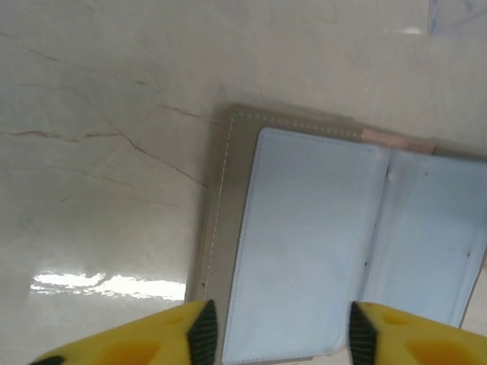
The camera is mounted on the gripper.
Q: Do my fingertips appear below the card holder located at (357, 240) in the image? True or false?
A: True.
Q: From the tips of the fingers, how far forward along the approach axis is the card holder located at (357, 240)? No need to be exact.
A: 6 cm.
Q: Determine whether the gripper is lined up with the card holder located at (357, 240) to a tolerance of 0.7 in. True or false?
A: False.
